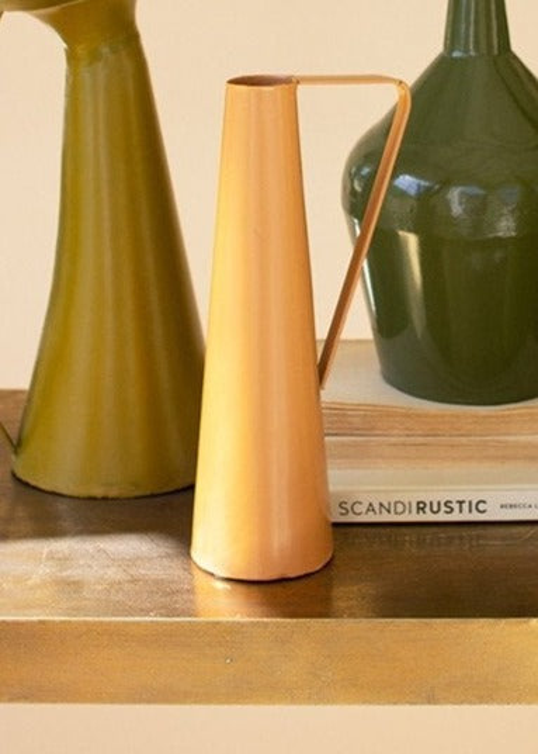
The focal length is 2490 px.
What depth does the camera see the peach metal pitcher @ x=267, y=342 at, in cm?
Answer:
147.6 cm
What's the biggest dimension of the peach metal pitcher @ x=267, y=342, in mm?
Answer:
300 mm
